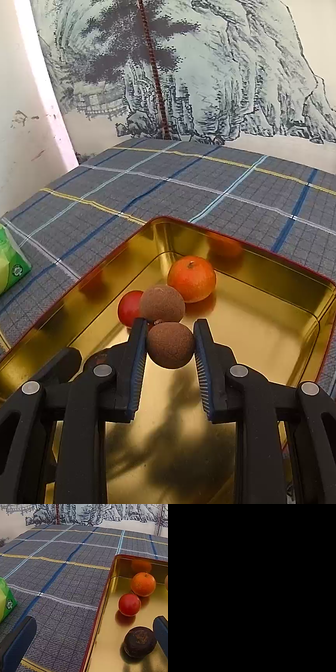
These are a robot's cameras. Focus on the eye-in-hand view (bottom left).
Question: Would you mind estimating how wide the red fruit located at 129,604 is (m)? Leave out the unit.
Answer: 0.030

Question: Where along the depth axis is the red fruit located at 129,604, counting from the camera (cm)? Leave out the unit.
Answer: 17.3

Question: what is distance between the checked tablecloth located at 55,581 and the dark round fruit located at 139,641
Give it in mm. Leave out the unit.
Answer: 176

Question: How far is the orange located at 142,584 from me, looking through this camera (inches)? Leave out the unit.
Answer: 8.0

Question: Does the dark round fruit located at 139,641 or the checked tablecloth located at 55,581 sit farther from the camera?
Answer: checked tablecloth

